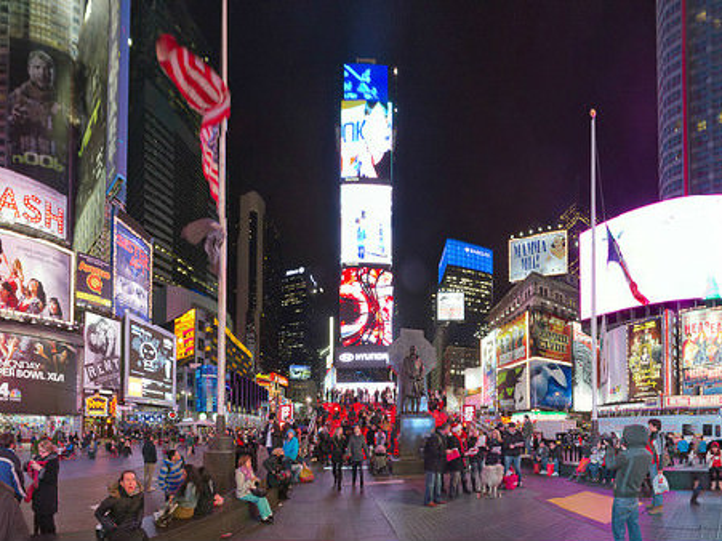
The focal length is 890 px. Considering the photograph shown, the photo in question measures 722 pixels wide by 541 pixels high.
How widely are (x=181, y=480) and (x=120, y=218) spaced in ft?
221

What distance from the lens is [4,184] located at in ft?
213

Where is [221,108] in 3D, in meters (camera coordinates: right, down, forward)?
(-2.90, -3.38, 18.45)

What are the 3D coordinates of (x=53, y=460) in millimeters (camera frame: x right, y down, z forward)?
(-4053, 2501, 11700)

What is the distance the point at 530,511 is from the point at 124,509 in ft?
30.0

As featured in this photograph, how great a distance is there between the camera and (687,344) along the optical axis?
62801mm

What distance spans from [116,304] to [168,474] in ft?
210

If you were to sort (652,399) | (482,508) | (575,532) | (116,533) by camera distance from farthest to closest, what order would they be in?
(652,399) → (482,508) → (575,532) → (116,533)

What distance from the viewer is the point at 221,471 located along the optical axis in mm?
16982

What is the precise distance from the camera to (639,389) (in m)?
66.6

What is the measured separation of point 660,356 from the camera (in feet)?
211

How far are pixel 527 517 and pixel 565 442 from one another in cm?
2936

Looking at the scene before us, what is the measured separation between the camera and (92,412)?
69.1m

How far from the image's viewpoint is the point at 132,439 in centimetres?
6836

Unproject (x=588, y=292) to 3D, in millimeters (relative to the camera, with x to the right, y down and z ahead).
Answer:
(18831, 1788, 73516)

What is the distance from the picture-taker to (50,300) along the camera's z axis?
68.0 meters

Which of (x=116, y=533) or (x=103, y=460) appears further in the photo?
(x=103, y=460)

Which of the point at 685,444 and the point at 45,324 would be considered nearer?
the point at 685,444

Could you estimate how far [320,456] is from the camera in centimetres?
3237

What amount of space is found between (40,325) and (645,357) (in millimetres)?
45783

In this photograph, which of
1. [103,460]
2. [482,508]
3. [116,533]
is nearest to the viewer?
[116,533]

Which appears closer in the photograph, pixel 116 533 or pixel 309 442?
pixel 116 533

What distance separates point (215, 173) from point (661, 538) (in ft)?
36.7
